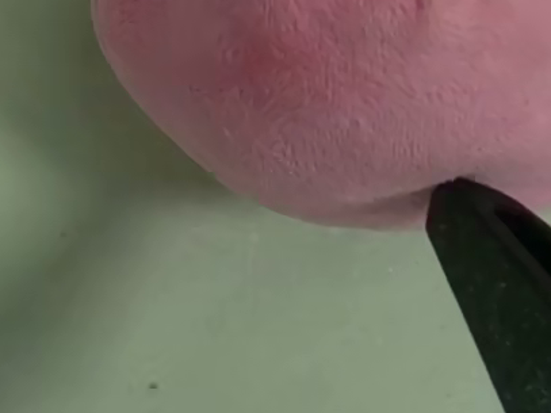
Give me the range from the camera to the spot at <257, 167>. About 13.3 centimetres.
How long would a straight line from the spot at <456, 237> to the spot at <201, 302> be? About 7.2 centimetres.
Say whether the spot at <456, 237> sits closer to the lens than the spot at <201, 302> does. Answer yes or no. Yes.
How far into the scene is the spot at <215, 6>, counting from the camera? About 11.6 centimetres.
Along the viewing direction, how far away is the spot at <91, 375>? About 18.3 centimetres.
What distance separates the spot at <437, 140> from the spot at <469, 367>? About 10.0 centimetres.
